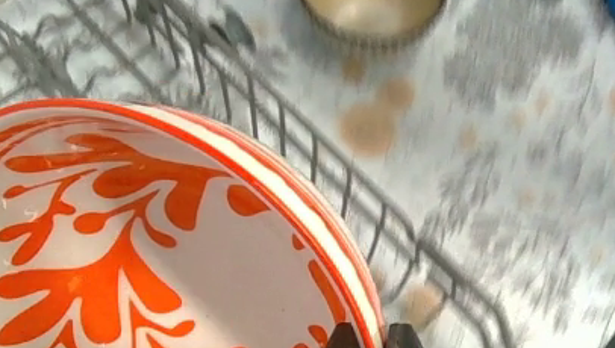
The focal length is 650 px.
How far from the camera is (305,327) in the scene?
0.553 ft

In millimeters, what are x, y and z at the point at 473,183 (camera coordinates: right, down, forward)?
(126, 7, 484)

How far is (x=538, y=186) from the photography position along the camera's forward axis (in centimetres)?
48.5

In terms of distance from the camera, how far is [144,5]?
0.526 meters

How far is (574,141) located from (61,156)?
1.436 ft

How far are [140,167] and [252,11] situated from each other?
401mm

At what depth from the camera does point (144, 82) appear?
510 millimetres

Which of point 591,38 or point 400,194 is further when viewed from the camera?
point 591,38

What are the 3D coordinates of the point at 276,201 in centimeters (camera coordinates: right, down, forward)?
(-0.5, 0.5, 11.8)

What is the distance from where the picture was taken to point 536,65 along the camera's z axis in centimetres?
53.5

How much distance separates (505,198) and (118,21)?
1.069 feet

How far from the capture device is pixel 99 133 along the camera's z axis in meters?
0.155

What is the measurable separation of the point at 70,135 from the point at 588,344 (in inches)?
15.51

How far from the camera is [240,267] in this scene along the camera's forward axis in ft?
0.581

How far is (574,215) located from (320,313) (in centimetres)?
37.0

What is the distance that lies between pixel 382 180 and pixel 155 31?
211 mm

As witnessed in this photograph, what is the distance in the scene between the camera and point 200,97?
509mm

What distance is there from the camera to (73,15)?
1.764ft

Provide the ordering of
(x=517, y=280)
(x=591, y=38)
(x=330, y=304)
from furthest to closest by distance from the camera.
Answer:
(x=591, y=38) → (x=517, y=280) → (x=330, y=304)

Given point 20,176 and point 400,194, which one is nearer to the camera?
point 20,176

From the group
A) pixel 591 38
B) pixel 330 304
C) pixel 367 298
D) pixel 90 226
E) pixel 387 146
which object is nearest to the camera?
pixel 367 298

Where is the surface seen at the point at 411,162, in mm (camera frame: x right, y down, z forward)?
(79, -8, 490)
